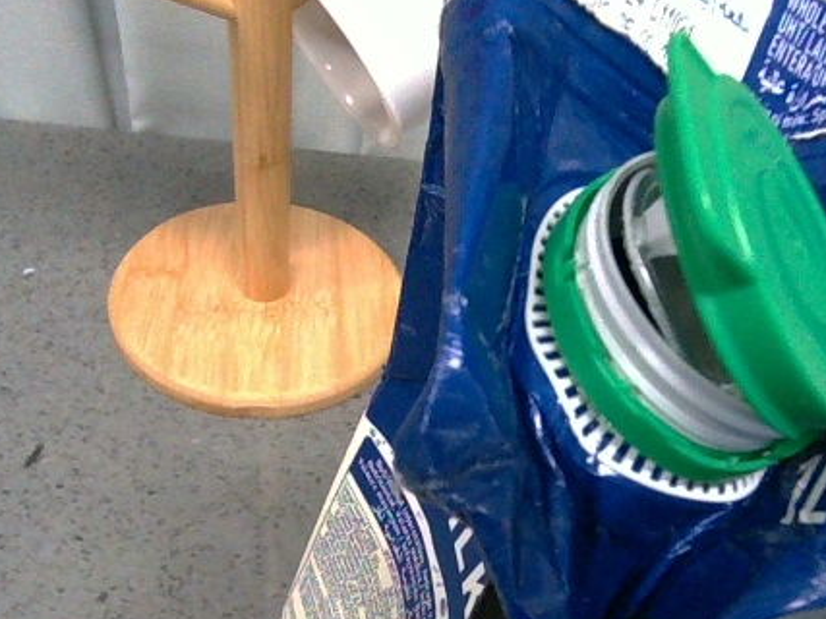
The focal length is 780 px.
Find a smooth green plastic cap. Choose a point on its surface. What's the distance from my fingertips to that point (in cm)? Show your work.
Where the fingertips would meet: pixel (563, 546), depth ≈ 10.2 cm
Smooth green plastic cap: pixel (767, 273), depth ≈ 5.6 cm
Ahead = object depth - fingertip depth = 5.6 - 10.2 = -4.6 cm
Right of the fingertips ≈ 1.0 cm
Down from the fingertips ≈ -2.8 cm
Total distance = √(ahead² + right² + down²) = √((-4.6)² + 1.0² + (-2.8)²) = 5.5 cm
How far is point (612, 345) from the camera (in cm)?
6.3
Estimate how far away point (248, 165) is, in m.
0.288
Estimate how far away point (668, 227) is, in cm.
6.1
